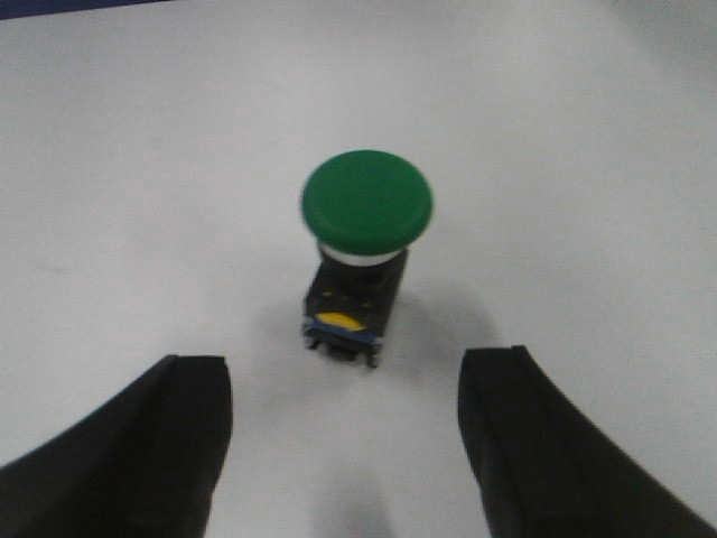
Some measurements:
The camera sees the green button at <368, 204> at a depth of 0.156 meters.
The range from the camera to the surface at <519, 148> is 0.276 meters.
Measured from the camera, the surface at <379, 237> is 0.150 meters away.
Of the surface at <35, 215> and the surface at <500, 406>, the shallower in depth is the surface at <500, 406>.
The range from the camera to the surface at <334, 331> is 0.185 meters.
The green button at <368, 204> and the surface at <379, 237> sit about 0.011 meters from each other.
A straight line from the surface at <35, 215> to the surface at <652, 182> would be 0.282 meters long.
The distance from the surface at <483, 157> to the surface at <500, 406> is 0.198 meters.
